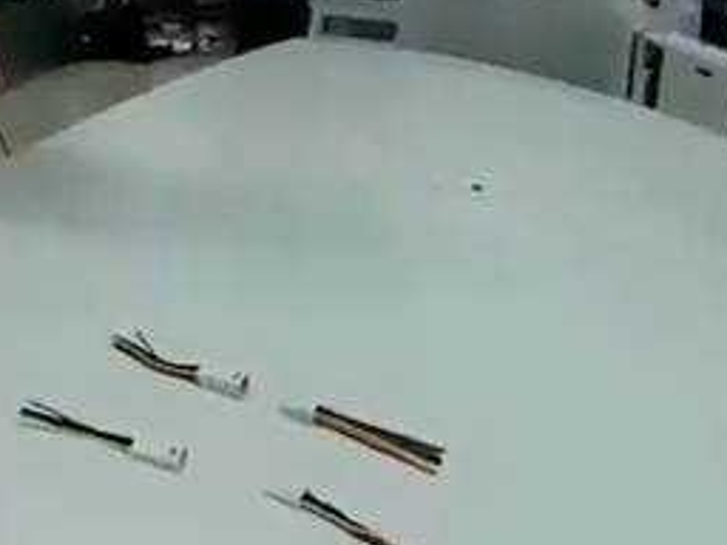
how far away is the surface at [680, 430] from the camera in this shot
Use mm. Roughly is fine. 313 millimeters
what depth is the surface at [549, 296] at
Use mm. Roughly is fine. 413 millimeters
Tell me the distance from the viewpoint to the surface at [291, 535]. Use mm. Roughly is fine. 235 millimeters
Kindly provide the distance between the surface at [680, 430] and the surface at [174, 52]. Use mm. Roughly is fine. 4901 millimeters
